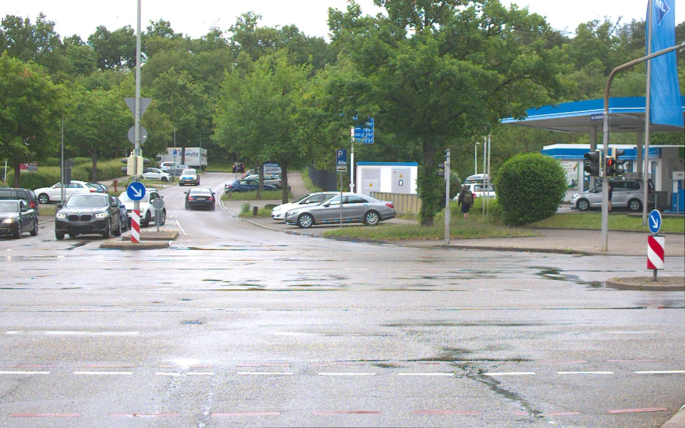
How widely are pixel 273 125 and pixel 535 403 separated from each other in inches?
2333

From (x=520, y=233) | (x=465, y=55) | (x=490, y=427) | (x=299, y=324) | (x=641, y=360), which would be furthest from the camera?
(x=465, y=55)

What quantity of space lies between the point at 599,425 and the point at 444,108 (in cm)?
3548

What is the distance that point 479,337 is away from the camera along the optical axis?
533 inches

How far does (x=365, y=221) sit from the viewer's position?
156ft

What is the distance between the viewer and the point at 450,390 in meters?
9.86

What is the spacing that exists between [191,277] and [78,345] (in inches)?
410

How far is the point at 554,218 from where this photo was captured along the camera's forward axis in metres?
48.6

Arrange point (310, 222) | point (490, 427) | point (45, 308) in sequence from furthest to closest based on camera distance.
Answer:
point (310, 222) > point (45, 308) > point (490, 427)

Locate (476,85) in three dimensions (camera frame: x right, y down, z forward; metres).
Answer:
(4.68, -4.25, 41.93)

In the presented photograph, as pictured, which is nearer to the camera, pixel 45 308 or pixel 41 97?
pixel 45 308

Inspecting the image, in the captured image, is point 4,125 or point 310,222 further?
point 4,125

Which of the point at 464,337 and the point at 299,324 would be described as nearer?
the point at 464,337

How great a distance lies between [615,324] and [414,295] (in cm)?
471

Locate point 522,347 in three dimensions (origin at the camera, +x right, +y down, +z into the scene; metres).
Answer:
(1.98, 1.49, 13.27)

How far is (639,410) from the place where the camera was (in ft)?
29.5

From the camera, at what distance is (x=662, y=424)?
8509 mm

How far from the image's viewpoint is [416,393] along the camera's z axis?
31.6ft

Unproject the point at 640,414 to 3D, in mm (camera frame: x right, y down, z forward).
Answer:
(2193, 1488, 8931)

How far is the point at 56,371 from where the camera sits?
35.4 ft

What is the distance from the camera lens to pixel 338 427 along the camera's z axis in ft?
26.7

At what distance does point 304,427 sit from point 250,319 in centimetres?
729

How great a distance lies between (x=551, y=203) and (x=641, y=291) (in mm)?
27123
